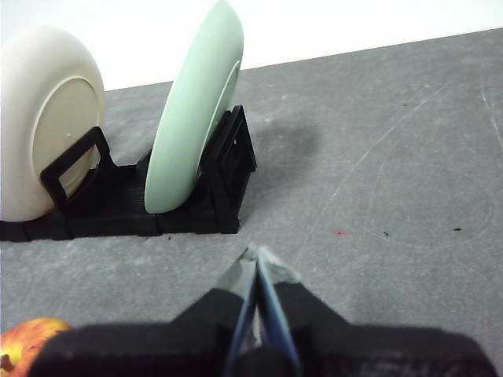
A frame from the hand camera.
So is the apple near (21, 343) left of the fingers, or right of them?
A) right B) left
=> B
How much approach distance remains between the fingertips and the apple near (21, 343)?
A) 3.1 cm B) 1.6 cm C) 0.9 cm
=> A
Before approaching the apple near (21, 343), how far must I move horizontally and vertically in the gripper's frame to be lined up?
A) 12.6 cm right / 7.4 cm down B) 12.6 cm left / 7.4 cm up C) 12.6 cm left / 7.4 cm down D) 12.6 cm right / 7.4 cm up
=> C
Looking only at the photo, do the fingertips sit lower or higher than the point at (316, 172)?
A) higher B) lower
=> B
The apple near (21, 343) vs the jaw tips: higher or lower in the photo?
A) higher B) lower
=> B
